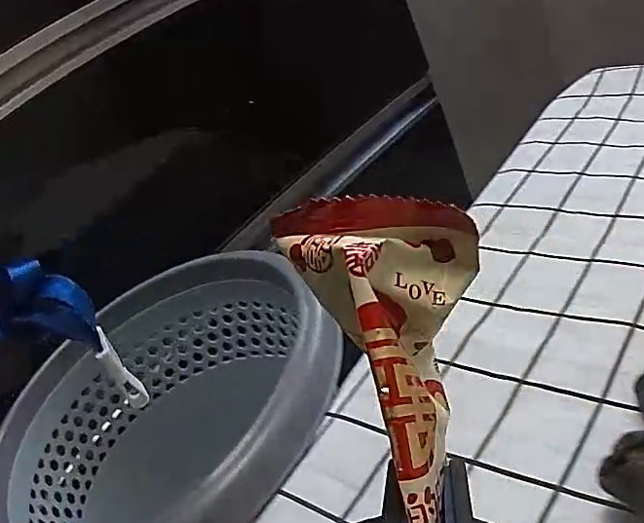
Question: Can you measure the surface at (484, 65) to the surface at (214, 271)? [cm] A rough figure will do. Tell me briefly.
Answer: Roughly 76 centimeters in a straight line.

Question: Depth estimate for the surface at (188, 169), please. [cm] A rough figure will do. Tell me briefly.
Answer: Close to 61 centimeters.

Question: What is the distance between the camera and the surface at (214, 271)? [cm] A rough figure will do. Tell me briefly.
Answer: 44 centimeters from the camera.

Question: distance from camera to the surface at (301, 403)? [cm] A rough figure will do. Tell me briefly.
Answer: Roughly 28 centimeters from the viewpoint.

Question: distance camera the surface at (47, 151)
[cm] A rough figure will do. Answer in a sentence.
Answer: I'd estimate 49 centimeters.

